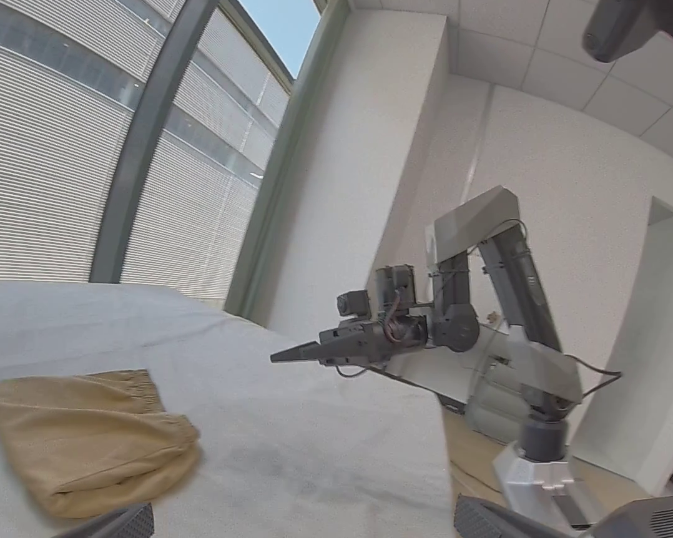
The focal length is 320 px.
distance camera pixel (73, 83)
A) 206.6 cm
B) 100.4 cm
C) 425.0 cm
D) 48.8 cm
B
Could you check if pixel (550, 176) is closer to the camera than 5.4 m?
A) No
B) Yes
B
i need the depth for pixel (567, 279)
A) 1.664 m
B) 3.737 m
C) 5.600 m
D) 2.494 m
D
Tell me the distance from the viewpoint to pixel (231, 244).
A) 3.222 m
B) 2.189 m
B
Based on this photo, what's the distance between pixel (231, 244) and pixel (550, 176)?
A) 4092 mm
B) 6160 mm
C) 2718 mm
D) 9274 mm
C
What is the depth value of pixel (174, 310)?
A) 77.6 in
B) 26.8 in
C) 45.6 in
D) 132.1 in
C
